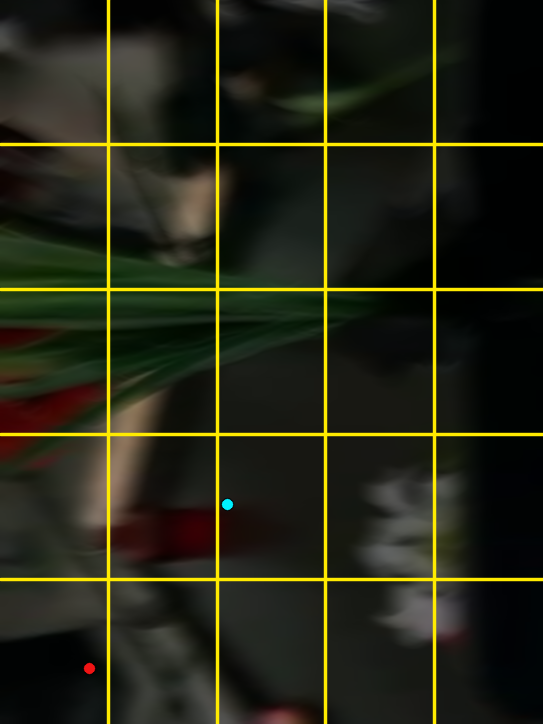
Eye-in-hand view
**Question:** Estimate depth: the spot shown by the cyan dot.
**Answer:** about 1.9 feet

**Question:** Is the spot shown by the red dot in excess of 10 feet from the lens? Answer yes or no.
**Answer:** no

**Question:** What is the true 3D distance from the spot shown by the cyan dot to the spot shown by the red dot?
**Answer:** about 7.0 feet

